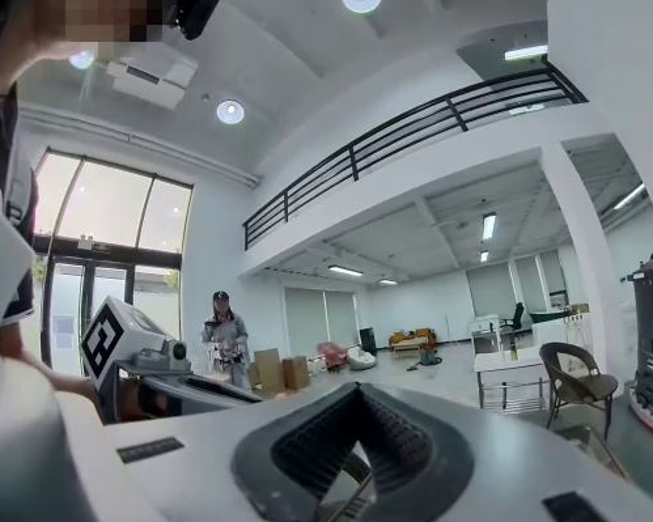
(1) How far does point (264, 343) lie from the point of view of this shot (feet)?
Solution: approx. 13.3 ft
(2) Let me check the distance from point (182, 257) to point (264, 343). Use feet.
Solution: approx. 7.8 ft
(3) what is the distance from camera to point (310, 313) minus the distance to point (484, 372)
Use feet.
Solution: approx. 13.9 ft
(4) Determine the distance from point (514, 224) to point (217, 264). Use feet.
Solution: approx. 19.9 ft
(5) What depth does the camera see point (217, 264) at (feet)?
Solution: approx. 12.7 ft
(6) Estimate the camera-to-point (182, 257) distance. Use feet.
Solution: approx. 11.4 ft
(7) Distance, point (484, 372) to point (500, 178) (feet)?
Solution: approx. 7.6 ft
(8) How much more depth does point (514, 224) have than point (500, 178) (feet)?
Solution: approx. 3.4 ft
